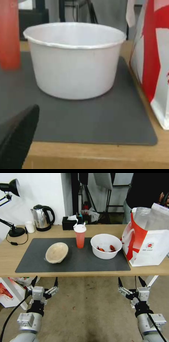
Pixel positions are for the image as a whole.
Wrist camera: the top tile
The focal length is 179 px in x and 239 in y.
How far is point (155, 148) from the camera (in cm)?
26.6
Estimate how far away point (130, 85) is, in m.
0.447
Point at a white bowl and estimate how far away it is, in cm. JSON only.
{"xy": [75, 60], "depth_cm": 32.7}
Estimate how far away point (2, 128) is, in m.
0.093
